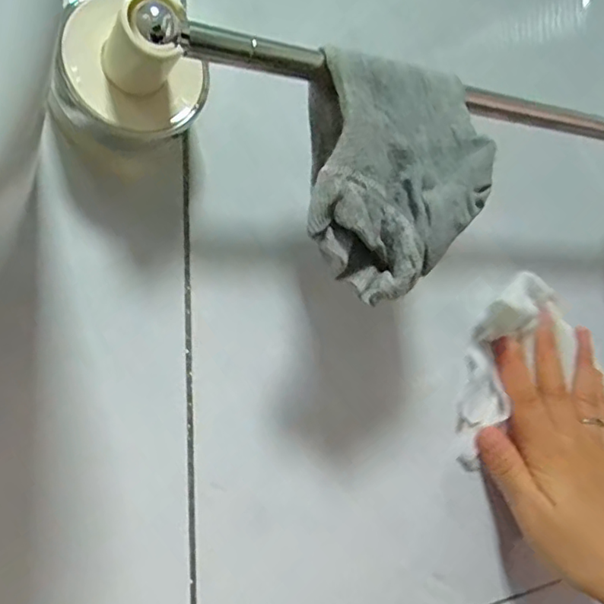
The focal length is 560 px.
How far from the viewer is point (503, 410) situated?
0.329 m

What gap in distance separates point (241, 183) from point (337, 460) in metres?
0.147

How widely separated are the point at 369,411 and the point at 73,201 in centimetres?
17.7

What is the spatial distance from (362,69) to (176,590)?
23.4 centimetres

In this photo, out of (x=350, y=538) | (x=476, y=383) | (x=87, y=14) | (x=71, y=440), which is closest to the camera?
(x=87, y=14)

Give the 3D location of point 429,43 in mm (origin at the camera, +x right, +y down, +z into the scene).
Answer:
(224, -453, 989)

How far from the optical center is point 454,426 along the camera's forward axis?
32.4cm

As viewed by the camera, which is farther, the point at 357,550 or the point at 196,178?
the point at 357,550

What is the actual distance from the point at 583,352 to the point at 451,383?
0.089 meters

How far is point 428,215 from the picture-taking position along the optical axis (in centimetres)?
22.0

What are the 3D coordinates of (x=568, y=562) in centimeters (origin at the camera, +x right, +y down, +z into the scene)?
(14.1, 13.8, 29.8)

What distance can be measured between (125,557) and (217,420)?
0.068 m

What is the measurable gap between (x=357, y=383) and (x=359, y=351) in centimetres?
1.7

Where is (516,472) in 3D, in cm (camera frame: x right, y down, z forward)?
(12.0, 9.6, 31.7)

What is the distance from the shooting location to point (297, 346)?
0.280m

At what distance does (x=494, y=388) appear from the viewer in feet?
1.085

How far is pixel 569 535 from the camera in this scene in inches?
11.71

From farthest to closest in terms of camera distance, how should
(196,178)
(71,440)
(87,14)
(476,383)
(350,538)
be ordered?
(476,383)
(350,538)
(196,178)
(71,440)
(87,14)

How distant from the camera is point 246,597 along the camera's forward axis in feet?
0.855

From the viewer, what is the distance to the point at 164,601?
0.246m

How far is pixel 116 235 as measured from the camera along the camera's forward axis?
242 millimetres

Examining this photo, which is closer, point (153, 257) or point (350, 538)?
point (153, 257)

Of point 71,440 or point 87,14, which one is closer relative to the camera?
point 87,14
